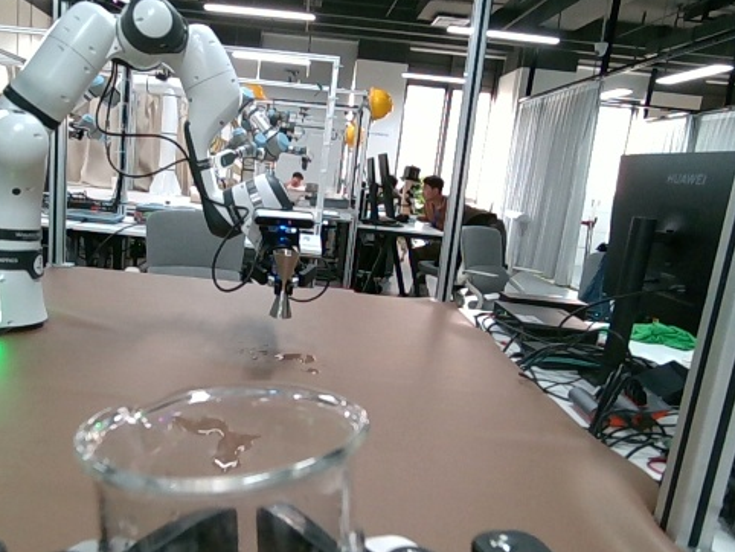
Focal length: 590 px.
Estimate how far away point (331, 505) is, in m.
0.10
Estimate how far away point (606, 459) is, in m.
0.80
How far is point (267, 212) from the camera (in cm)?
102.6
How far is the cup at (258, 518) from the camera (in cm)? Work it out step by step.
Actual size ≈ 4.4 cm
Edge pixels: (101, 518), (349, 518)
Size in pixels = 349 - 101 = 248 px
Depth = focal length × actual size / size in pixels = 590 × 4.4 / 248 = 10.5 cm
